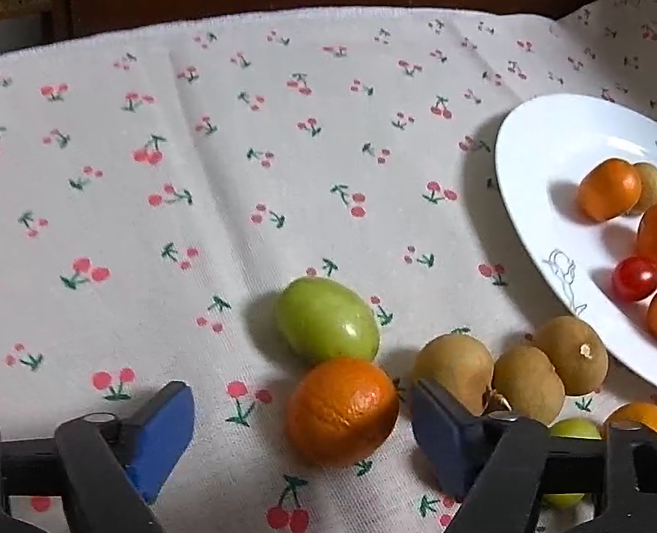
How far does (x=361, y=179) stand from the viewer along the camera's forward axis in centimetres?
24.4

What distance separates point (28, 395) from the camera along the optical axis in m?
0.16

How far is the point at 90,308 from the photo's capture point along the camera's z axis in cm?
18.2

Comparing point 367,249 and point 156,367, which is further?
point 367,249

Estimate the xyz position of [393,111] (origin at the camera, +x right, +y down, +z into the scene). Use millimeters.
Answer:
(33, -79, 277)

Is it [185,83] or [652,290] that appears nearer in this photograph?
[652,290]

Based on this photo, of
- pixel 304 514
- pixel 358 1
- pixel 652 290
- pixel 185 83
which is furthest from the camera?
pixel 358 1

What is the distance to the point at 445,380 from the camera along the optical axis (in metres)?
0.17

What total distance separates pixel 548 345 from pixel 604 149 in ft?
0.54

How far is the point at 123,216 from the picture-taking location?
0.681 ft

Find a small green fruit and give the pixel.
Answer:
(571, 427)

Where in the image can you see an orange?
(640,417)

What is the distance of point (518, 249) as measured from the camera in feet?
0.78

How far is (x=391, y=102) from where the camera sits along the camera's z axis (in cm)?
28.1

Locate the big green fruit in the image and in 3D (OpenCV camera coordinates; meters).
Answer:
(328,320), at (0.000, 0.017, 0.173)

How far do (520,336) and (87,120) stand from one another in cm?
21.0

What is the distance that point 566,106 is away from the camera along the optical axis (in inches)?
11.71

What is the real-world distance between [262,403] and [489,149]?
18.1 cm

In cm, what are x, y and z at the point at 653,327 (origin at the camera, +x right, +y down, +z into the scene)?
(13.8, 2.6, 20.8)

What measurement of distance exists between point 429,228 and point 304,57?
126 mm

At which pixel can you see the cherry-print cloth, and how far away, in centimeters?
[81,205], 20.7 centimeters
